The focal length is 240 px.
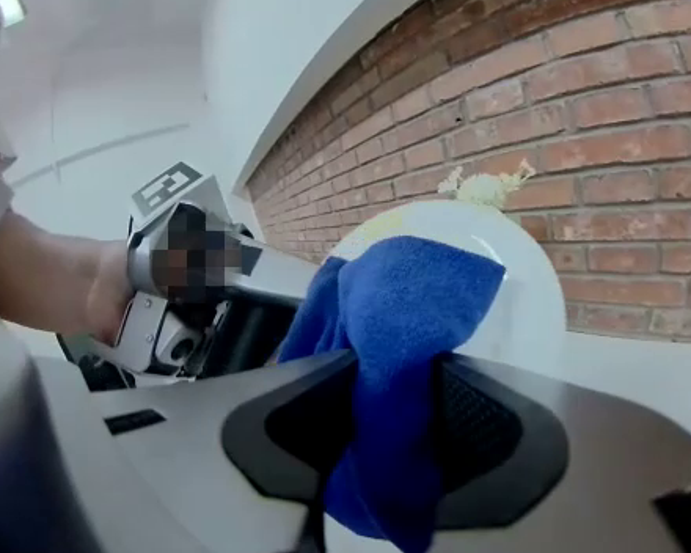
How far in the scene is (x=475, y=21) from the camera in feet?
0.743

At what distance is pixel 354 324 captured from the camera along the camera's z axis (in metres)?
0.112

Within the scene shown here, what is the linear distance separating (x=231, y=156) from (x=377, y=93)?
1285 mm

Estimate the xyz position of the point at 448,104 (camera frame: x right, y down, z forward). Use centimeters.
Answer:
(18.6, -33.1, 35.4)

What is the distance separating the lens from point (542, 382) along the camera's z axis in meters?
0.061

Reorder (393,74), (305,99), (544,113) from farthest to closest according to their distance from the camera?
(305,99)
(393,74)
(544,113)

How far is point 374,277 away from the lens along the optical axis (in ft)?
0.387

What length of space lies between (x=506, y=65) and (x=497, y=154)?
15.9 cm

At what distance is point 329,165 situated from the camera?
79.3cm

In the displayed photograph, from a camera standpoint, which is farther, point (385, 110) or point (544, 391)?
point (385, 110)

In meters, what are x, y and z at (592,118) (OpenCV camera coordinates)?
(0.340, -0.216, 0.173)

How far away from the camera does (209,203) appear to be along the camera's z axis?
17.6cm

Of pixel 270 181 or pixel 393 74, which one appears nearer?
pixel 393 74

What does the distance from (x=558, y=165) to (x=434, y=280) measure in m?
0.359

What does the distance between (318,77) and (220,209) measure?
1.856ft

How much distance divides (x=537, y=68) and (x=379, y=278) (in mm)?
416

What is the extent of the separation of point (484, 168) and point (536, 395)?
43.1 cm

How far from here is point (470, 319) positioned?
102 mm

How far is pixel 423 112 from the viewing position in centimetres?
40.8

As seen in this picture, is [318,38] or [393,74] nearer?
[318,38]

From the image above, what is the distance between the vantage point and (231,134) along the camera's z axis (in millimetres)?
1246

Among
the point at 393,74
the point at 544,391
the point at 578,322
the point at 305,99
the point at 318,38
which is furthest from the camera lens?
the point at 305,99

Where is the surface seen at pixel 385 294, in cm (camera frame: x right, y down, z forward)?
(1.8, 0.9, 11.1)
